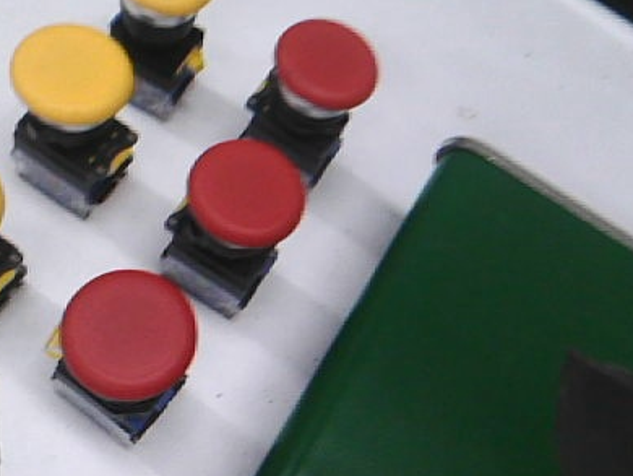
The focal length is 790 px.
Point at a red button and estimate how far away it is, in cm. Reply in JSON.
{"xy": [129, 325], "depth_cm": 22.1}
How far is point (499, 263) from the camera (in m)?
0.26
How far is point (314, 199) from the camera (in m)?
0.34
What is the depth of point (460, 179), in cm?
27.5
